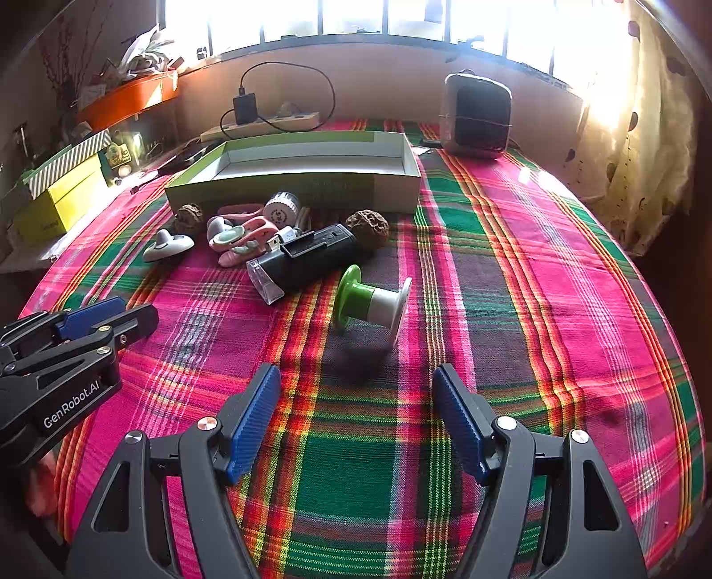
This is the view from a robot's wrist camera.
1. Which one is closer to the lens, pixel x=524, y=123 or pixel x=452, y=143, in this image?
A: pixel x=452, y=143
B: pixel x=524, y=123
A: pixel x=452, y=143
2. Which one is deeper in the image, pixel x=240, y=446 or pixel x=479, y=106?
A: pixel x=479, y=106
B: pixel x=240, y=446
A: pixel x=479, y=106
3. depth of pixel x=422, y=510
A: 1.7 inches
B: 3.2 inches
B: 3.2 inches
